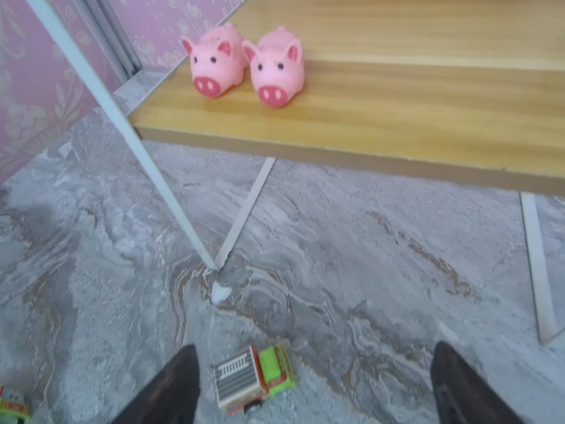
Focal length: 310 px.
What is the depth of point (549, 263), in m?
0.268
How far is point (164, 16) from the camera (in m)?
0.541
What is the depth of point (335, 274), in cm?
28.6
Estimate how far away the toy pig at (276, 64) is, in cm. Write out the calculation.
True size ≈ 4.1 cm
Edge pixels: (268, 33), (287, 102)
Size in the image = √((287 − 268)² + (102 − 33)²) = 72 px
Depth = focal length × true size ÷ size in the image = 310 × 4.1 ÷ 72 = 17.7 cm
